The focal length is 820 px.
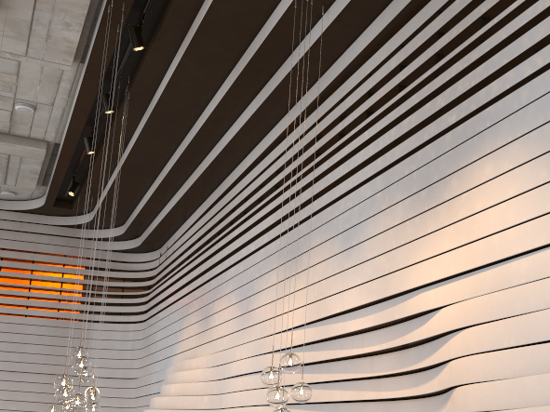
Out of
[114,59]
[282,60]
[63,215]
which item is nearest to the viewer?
[282,60]

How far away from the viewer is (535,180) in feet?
15.5

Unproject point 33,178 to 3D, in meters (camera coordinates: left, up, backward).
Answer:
(4.14, 0.47, -14.11)

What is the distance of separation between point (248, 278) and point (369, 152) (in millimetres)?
3111

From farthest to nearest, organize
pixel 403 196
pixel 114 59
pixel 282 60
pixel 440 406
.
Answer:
pixel 114 59 > pixel 282 60 > pixel 403 196 > pixel 440 406

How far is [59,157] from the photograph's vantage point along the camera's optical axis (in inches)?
506

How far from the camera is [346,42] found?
7.71m

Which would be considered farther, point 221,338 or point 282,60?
point 221,338

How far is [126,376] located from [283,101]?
26.3ft

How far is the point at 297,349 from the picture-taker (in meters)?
7.91

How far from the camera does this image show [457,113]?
18.7 feet

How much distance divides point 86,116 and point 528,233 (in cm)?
776

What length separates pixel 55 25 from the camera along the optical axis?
9.00 metres

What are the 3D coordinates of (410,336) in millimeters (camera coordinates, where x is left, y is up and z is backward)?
(-998, -958, -5975)

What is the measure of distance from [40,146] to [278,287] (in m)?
5.81

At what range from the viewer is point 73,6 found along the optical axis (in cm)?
858

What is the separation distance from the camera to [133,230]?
15369mm

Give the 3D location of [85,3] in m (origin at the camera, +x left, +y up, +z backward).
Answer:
(1.93, 2.06, -8.52)

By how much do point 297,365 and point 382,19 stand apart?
301cm

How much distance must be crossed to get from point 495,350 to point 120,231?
1174 cm

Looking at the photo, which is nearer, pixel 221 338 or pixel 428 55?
pixel 428 55

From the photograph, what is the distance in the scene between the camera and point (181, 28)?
8.76 m

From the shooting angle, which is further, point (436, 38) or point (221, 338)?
point (221, 338)
